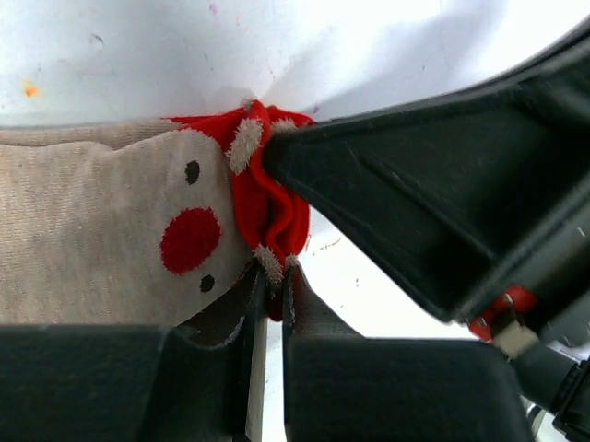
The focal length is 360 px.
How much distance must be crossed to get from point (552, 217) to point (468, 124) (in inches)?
1.19

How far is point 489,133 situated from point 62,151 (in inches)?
4.56

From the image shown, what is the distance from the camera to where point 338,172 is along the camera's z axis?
0.369ft

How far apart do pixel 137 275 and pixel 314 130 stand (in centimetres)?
7.8

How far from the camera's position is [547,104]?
81mm

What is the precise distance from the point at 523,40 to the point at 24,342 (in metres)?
0.297

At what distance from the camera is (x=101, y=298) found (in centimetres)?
12.1

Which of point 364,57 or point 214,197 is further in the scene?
point 364,57

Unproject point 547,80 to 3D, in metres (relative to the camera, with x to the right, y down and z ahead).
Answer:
(0.056, -0.031, 0.078)

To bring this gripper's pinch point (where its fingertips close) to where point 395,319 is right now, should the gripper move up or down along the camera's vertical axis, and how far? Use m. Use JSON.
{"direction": "down", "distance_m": 0.050}

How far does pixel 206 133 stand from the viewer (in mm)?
122

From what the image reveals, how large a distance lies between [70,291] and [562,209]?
0.139 meters

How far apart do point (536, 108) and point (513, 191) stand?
22mm

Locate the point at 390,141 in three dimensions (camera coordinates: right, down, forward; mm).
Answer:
(28, -23, 103)

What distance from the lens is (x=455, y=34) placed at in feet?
0.624

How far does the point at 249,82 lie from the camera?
0.129 metres

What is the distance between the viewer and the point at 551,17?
24.5cm

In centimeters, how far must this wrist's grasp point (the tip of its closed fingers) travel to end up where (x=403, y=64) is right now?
11.4

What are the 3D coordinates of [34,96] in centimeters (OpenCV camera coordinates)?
(-6.8, -3.3, 9.3)

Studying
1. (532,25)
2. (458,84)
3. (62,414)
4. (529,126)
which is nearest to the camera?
(62,414)

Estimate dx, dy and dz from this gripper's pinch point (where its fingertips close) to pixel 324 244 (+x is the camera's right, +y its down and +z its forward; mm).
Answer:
(22, -7, 31)

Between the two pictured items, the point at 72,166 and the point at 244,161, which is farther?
the point at 244,161

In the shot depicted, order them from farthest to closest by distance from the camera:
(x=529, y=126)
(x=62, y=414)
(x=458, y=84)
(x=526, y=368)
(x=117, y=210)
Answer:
(x=526, y=368)
(x=458, y=84)
(x=117, y=210)
(x=529, y=126)
(x=62, y=414)

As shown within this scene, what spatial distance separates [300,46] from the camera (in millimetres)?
136

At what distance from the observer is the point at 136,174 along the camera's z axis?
112 millimetres

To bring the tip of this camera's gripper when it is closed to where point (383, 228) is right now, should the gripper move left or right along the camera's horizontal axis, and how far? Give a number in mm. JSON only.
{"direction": "right", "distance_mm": 34}

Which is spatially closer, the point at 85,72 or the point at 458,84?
the point at 85,72
